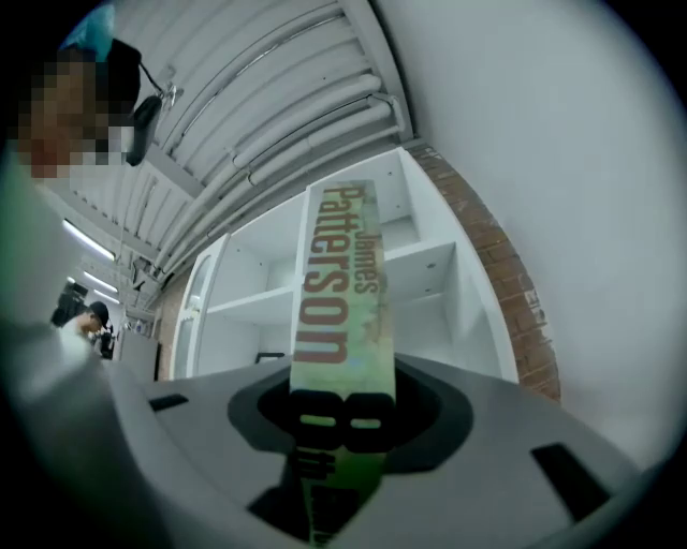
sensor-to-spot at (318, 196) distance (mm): 442
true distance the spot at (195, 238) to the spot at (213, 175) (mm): 652
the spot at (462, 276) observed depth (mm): 203
